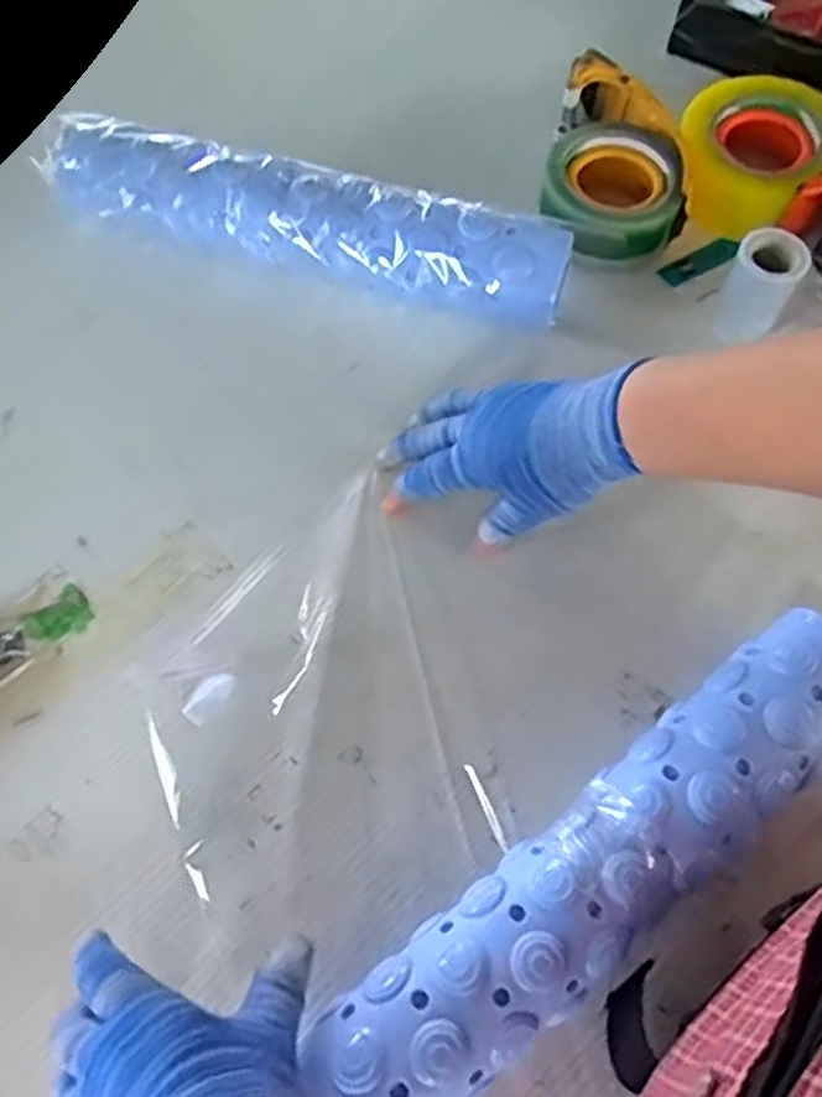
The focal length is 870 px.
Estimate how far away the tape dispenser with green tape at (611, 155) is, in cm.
63.7
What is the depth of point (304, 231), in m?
0.564
